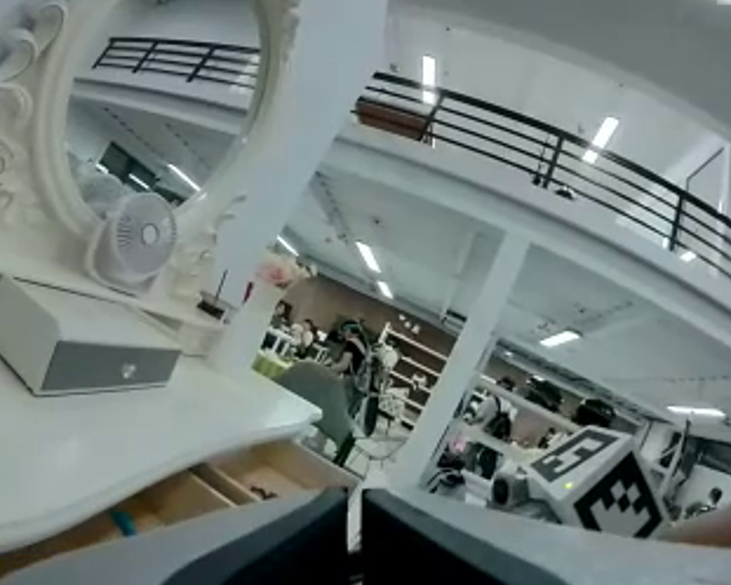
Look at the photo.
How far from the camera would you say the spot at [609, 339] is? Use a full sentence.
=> Measured from the camera, the spot at [609, 339] is 156.2 in away.
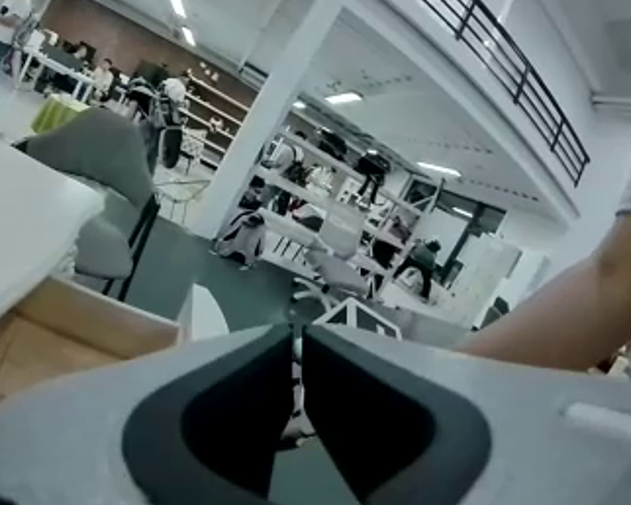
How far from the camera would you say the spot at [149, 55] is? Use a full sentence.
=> Measured from the camera, the spot at [149, 55] is 158.4 in away.
